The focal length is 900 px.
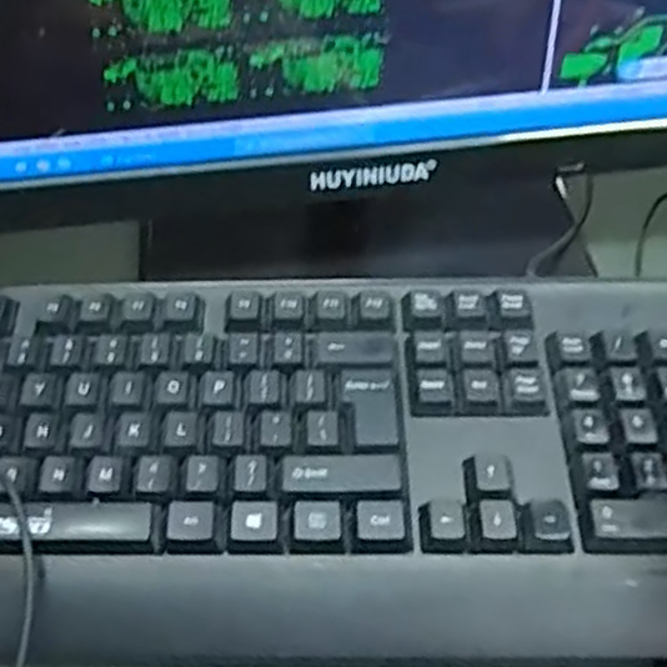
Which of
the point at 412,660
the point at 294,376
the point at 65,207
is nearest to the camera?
the point at 412,660

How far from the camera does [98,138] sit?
379mm

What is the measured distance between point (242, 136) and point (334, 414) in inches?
5.02

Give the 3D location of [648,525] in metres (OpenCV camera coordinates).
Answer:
(0.117, 0.071, 0.347)

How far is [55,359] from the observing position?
0.383m

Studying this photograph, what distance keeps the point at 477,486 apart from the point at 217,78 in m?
0.196

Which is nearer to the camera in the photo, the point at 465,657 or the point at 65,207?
the point at 465,657

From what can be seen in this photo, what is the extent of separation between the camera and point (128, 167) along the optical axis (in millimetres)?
392

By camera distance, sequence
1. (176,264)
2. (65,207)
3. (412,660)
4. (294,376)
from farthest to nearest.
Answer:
1. (176,264)
2. (65,207)
3. (294,376)
4. (412,660)

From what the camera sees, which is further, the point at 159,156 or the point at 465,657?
the point at 159,156

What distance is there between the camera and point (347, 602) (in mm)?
348

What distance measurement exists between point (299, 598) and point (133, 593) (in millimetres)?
64

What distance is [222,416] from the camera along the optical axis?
367mm

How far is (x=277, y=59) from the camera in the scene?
14.40 inches

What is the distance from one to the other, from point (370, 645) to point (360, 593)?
19 millimetres

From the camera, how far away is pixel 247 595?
34.6 cm

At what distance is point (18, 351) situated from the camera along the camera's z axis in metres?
0.385

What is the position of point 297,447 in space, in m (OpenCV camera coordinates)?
(-0.015, 0.046, 0.362)

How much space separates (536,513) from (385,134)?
0.565ft

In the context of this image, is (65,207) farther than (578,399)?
Yes

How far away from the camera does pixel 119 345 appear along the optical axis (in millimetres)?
386

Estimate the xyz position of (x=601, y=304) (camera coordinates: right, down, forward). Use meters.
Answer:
(0.119, -0.013, 0.407)

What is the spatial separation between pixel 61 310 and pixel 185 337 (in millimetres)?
59
